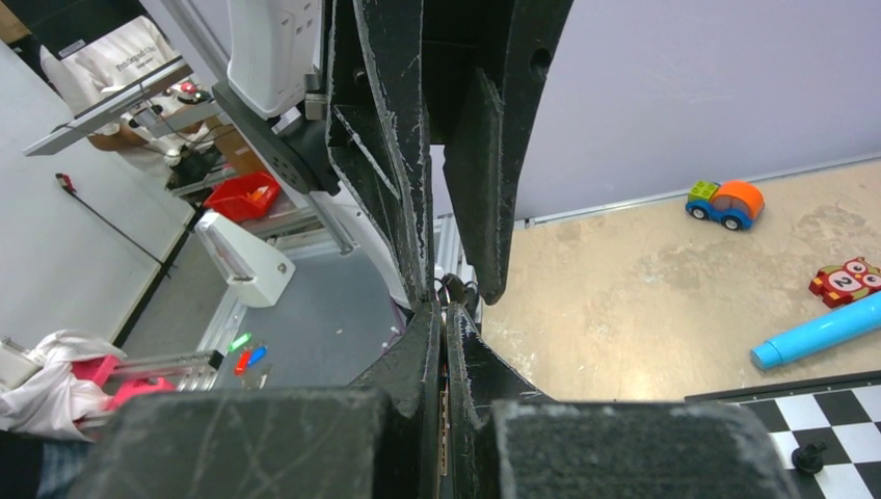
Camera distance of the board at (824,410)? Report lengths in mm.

459

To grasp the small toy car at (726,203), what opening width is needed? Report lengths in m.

0.061

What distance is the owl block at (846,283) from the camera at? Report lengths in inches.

21.2

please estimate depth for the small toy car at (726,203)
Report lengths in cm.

65.3

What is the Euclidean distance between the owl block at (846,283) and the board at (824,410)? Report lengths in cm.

17.5

